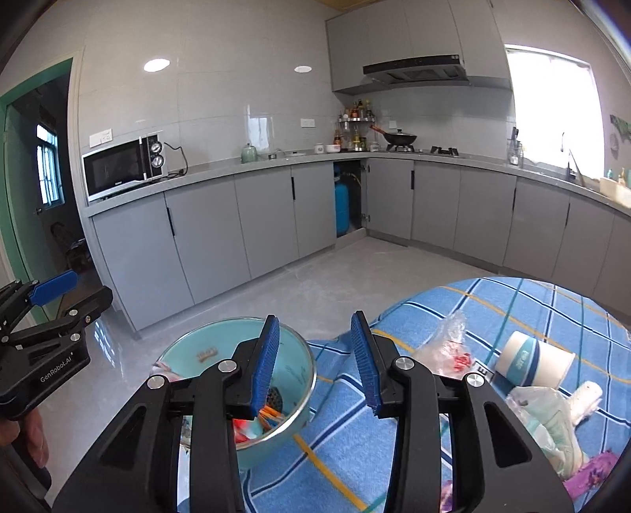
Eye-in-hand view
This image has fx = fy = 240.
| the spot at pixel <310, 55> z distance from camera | 72.1in. |
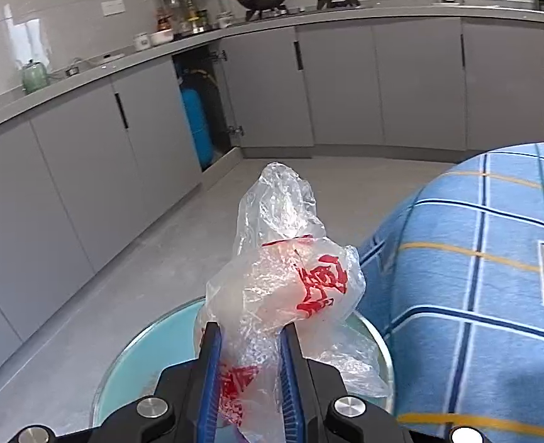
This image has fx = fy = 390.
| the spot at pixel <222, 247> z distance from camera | 60.4in. |
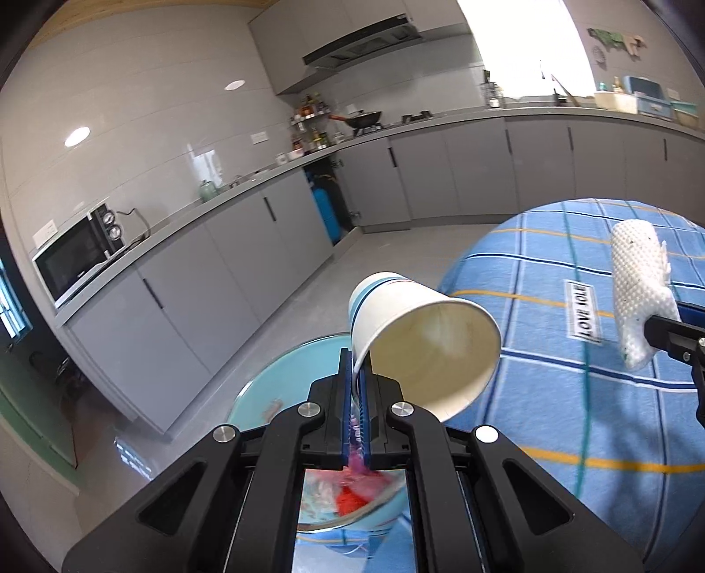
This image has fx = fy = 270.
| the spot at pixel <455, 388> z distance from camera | 5.2in. |
